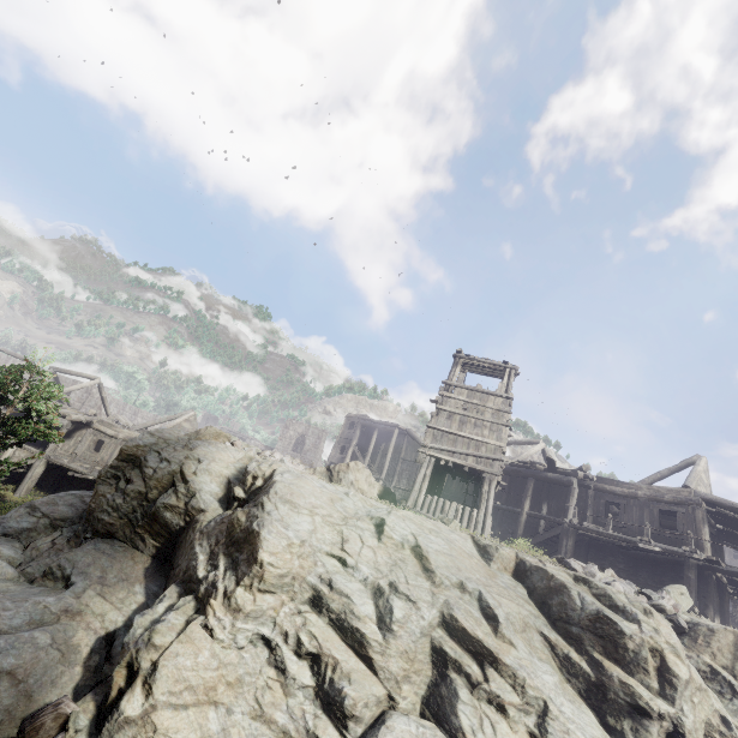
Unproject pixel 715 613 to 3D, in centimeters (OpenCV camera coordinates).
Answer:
(1643, 1172, 1817)

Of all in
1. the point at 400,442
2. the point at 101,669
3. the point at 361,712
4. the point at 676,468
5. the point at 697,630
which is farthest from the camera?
the point at 400,442

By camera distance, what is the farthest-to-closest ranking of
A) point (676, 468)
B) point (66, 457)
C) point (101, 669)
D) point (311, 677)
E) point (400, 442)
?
point (400, 442) → point (66, 457) → point (676, 468) → point (101, 669) → point (311, 677)

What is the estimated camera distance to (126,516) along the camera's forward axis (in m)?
12.3

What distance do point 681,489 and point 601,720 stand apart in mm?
15246

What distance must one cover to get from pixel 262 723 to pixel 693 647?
1101 centimetres

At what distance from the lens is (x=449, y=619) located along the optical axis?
27.6 ft

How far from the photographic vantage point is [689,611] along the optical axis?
1421 cm

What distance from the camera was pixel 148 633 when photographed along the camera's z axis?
7521 mm

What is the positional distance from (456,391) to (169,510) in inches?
520

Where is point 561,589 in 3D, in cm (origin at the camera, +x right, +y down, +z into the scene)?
(492, 572, 983)

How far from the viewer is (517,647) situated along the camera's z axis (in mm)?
8220

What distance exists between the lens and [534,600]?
10147 mm

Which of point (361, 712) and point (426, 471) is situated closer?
point (361, 712)

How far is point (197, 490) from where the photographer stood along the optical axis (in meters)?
11.9

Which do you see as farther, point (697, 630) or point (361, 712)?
point (697, 630)

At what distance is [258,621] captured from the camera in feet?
26.0

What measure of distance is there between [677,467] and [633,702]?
62.9 feet

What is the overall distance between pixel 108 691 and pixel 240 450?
8.17m

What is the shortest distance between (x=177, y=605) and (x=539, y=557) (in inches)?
427

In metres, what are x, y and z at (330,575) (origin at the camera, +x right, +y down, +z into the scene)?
(-0.86, 4.71, 8.66)

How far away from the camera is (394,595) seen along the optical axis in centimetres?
846
